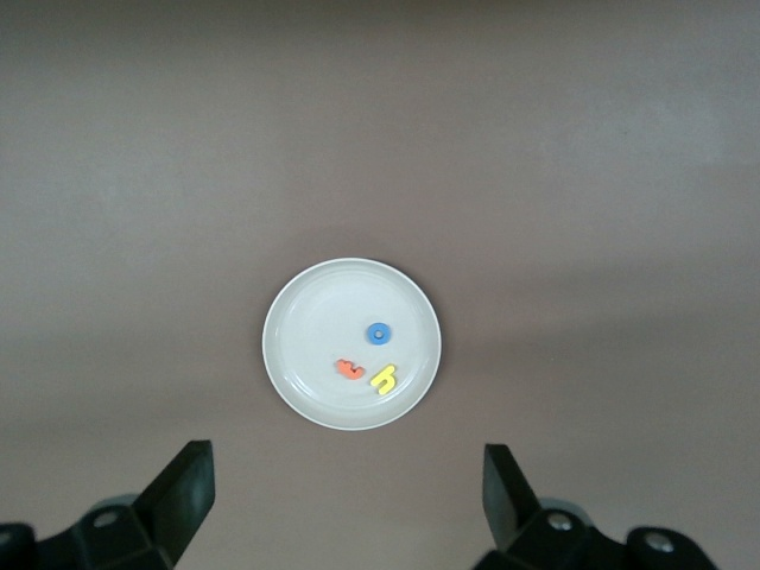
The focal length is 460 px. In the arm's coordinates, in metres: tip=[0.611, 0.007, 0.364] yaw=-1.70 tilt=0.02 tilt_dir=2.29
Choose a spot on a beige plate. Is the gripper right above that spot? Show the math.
Beige plate: at (308, 356)
Where the gripper would land: (373, 298)
Gap right in the image: about -0.077 m
Gap up in the image: about -0.067 m
Image right, in the arm's axes = (cos(yaw), sin(yaw)) = (cos(-1.70), sin(-1.70)) = (-0.129, -0.992)
Image up, in the arm's axes = (-sin(yaw), cos(yaw)) = (0.992, -0.129)
Move = gap right * image right + gap up * image up = -0.077 * (-0.129, -0.992) + (-0.067) * (0.992, -0.129) = (-0.057, 0.085) m
Target = tip + move = (0.611, 0.007) + (-0.057, 0.085) = (0.554, 0.092) m
Distance to move = sqrt((-0.057)^2 + 0.085^2) = 0.102 m
Lined up (within 0.02 m)? 0.102 >= 0.02, so no
